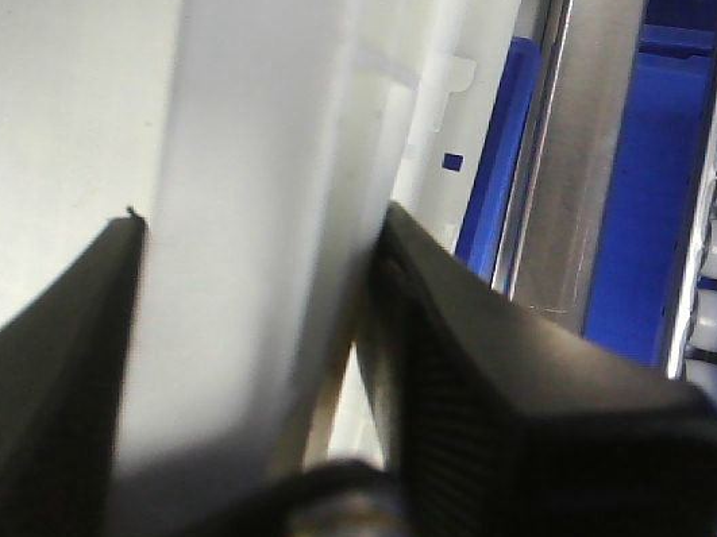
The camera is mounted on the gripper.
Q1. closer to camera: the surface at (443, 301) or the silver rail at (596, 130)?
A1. the surface at (443, 301)

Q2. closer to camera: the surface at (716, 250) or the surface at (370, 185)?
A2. the surface at (370, 185)

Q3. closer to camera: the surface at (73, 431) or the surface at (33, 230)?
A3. the surface at (73, 431)

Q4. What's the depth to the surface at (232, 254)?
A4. 8.4 centimeters

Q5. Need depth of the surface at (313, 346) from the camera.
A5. 9.4 centimeters

